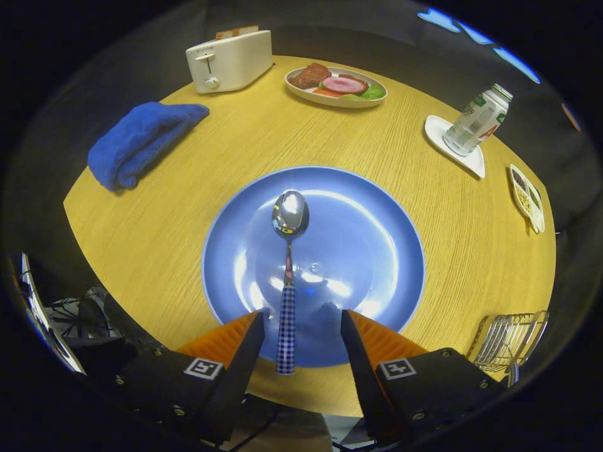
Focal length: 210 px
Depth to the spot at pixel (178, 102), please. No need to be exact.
approx. 32 centimeters

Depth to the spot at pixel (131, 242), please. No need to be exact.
approx. 19 centimeters

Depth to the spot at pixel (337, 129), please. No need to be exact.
approx. 27 centimeters

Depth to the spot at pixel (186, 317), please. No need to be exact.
approx. 16 centimeters

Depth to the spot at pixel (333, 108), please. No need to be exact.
approx. 29 centimeters

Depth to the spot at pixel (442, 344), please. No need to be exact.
approx. 15 centimeters

